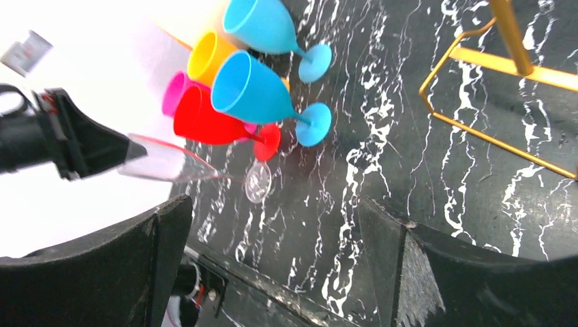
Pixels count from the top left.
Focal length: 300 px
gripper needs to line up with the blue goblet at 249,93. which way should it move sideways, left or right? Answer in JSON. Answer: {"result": "left"}
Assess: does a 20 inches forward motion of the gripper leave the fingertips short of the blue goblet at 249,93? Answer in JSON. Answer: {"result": false}
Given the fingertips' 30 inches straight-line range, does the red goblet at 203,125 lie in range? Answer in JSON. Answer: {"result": true}
